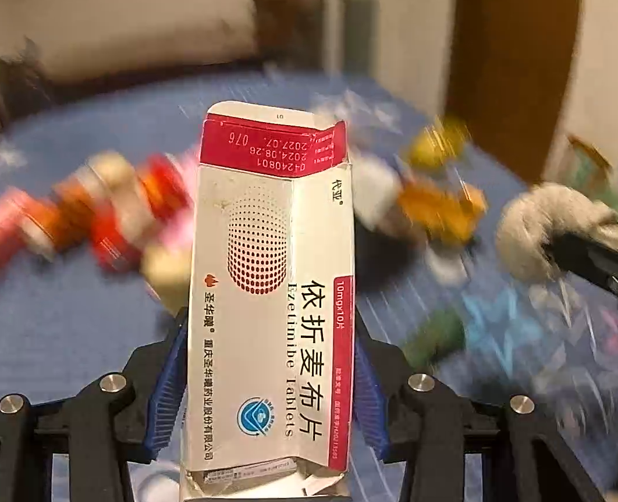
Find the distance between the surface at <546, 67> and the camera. Close to 135.6 centimeters.
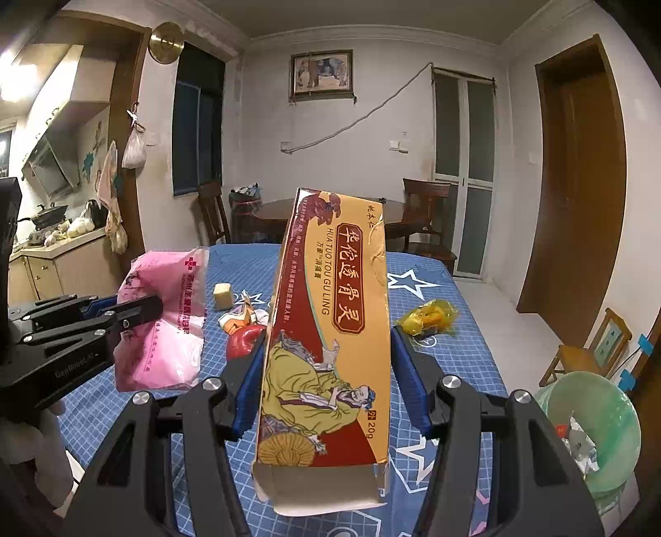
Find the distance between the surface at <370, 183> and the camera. Close to 219.0 centimeters.
